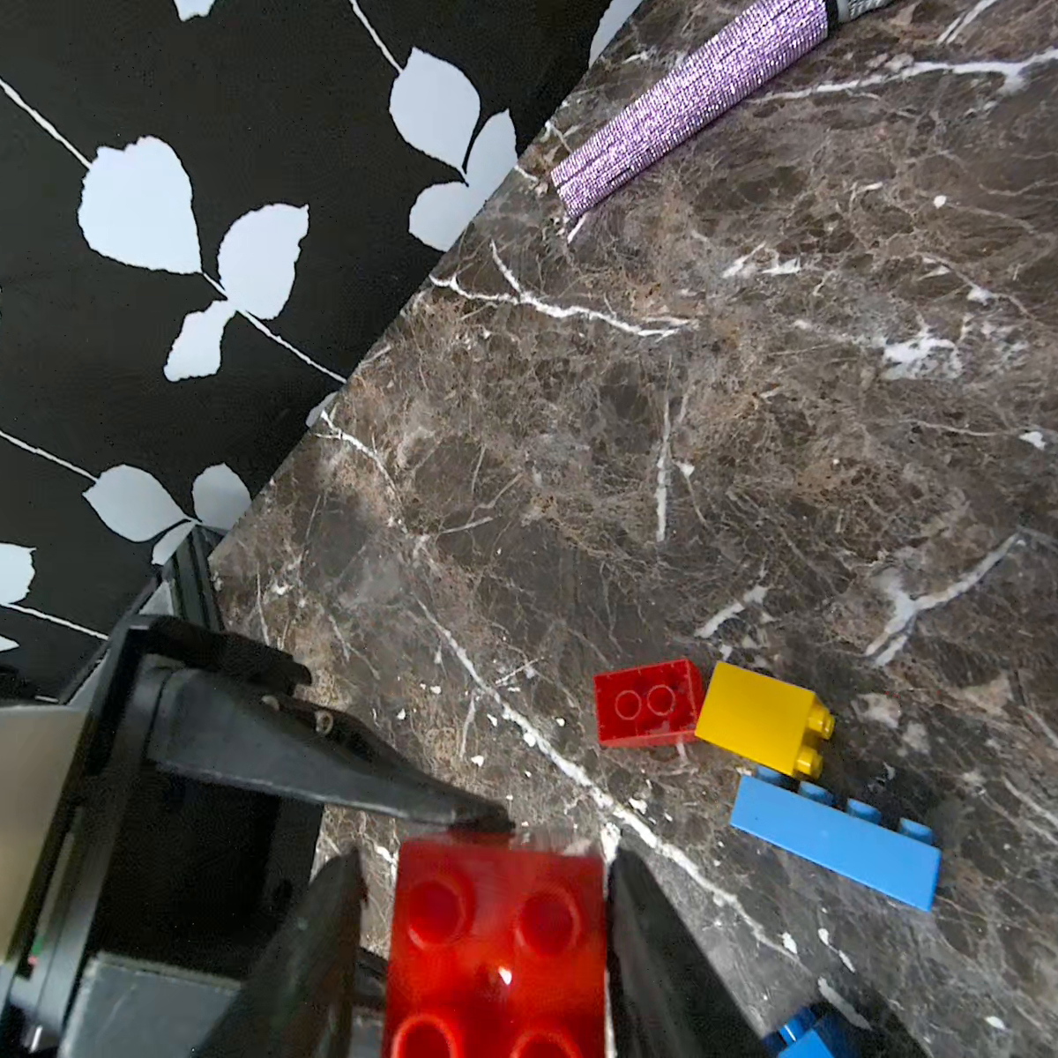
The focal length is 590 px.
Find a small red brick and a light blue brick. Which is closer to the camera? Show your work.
Small red brick: at (647, 703), depth ≈ 27.9 cm
Light blue brick: at (836, 844), depth ≈ 21.1 cm
Comparison: 21.1 < 27.9
Closer to the camera: light blue brick
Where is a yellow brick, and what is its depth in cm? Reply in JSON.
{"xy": [764, 720], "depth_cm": 23.8}
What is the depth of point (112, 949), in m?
0.128
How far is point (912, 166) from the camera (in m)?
0.318
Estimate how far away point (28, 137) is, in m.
0.438
